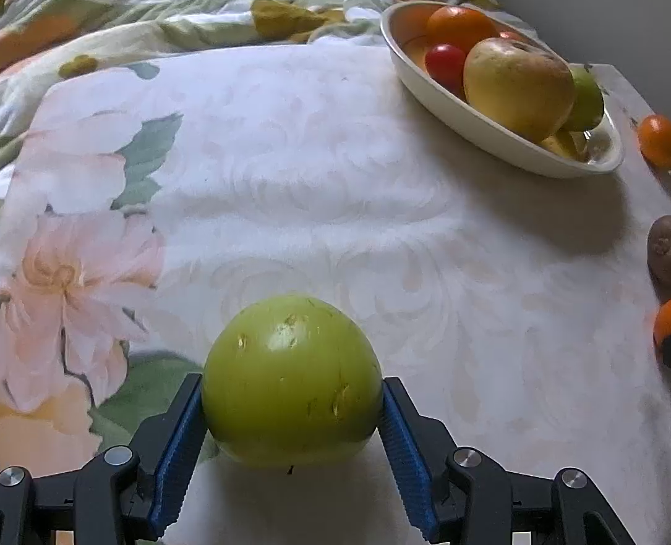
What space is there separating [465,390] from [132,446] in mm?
125

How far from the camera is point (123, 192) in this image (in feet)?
0.533

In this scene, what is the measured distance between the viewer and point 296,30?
21.60 inches

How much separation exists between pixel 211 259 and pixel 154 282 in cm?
2.6

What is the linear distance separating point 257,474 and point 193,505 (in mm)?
26

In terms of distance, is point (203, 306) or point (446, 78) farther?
point (446, 78)

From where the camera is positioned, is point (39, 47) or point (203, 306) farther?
point (39, 47)

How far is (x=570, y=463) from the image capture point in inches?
5.39

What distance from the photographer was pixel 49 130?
17.4 cm

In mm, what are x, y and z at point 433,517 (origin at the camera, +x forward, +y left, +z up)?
(63, -21, -49)

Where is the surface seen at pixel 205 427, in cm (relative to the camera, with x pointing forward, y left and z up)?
(10.2, 3.8, -4.6)

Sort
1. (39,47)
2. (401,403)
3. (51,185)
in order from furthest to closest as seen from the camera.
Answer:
(39,47) > (51,185) > (401,403)

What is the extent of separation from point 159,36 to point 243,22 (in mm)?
141

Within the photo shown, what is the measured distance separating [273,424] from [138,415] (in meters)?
0.069

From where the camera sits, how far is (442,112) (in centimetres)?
20.1

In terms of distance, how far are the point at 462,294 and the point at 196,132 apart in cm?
15.9

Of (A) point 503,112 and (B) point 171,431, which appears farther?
(A) point 503,112

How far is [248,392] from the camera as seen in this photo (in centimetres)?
8.8

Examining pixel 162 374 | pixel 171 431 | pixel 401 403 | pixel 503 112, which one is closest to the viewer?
pixel 171 431

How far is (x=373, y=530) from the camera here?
11.6cm

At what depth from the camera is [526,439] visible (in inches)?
5.51

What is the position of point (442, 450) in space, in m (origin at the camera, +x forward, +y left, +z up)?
(0.081, -0.026, -0.042)

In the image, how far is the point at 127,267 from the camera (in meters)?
0.146
